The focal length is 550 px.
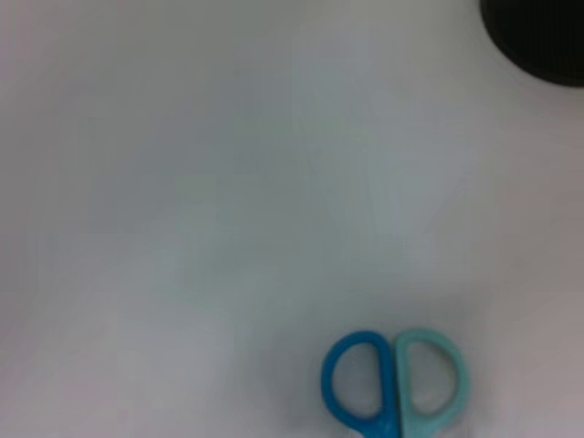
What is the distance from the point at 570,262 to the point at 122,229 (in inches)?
6.80

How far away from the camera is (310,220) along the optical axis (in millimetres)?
217

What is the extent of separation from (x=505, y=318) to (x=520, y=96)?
0.09 metres

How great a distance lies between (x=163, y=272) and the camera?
21.4 centimetres

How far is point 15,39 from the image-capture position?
232 mm

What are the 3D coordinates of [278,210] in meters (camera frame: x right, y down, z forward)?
(-0.008, -0.004, 0.218)

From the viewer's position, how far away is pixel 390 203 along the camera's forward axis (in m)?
0.22

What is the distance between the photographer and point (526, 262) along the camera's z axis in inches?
8.37

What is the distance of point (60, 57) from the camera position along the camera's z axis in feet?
0.76

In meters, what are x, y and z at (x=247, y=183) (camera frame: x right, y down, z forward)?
(-0.020, -0.015, 0.220)

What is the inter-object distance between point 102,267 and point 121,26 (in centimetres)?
10.1

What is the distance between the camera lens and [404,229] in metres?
0.22

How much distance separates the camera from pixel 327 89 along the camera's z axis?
0.23 meters

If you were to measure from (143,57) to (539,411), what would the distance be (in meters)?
0.21

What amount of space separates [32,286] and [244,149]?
0.10 metres

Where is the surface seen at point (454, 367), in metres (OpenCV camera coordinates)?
(0.057, 0.054, 0.204)

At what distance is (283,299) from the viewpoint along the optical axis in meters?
0.21

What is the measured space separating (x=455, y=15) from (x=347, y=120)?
0.213 feet
